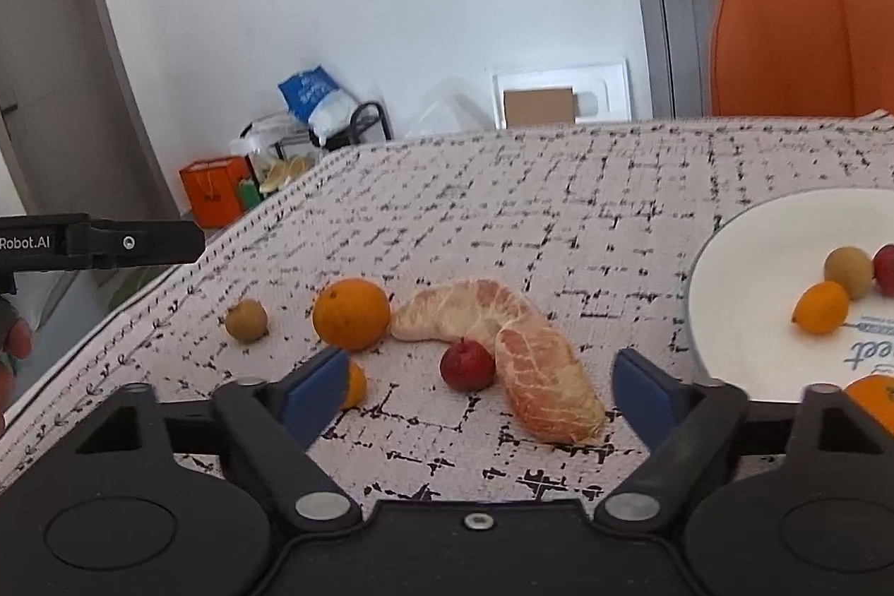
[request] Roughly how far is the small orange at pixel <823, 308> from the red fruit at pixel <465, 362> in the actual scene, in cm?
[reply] 16.5 centimetres
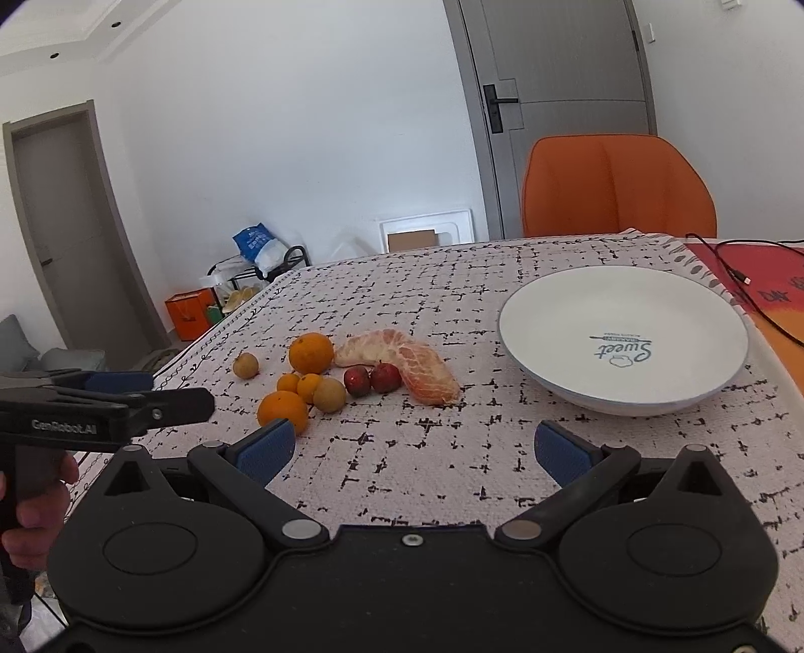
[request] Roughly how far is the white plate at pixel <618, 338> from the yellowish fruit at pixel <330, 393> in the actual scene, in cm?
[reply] 24.1 centimetres
